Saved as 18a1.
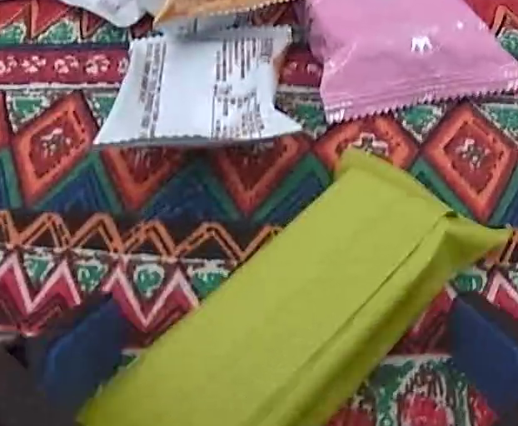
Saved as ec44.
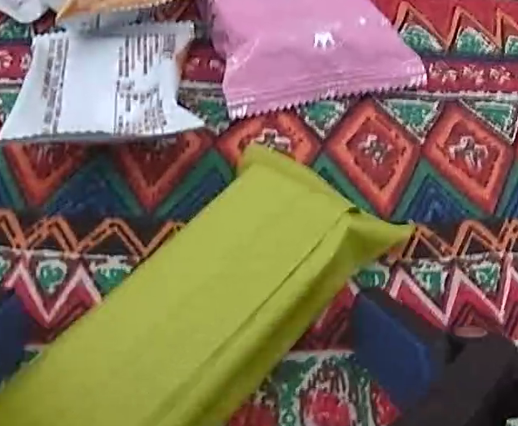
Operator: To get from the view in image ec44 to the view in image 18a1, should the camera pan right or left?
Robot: left
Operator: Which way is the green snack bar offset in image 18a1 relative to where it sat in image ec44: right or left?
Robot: right
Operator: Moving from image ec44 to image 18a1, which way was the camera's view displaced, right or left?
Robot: left
